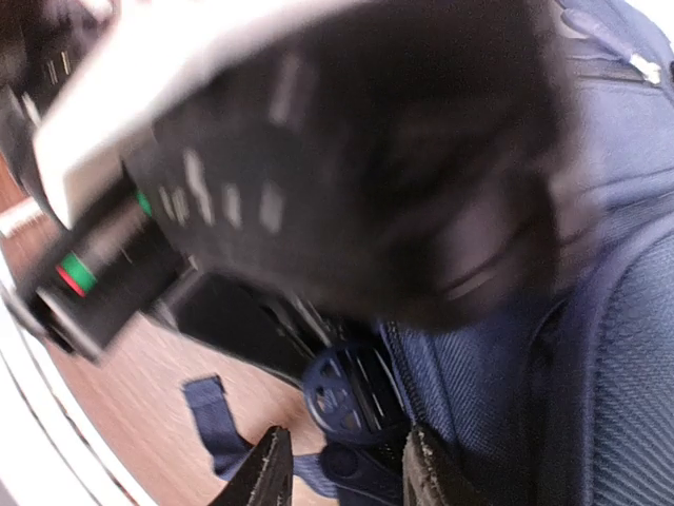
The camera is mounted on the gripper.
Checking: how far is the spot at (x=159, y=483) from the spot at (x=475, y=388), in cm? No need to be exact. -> About 22 centimeters
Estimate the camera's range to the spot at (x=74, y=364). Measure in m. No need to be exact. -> About 0.19 meters
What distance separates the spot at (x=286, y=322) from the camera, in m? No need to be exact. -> About 0.10 meters
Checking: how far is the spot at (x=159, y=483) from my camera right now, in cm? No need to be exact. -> About 18 centimeters
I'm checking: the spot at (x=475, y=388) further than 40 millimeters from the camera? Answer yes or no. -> Yes
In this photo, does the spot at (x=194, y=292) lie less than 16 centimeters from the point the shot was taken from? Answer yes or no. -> Yes
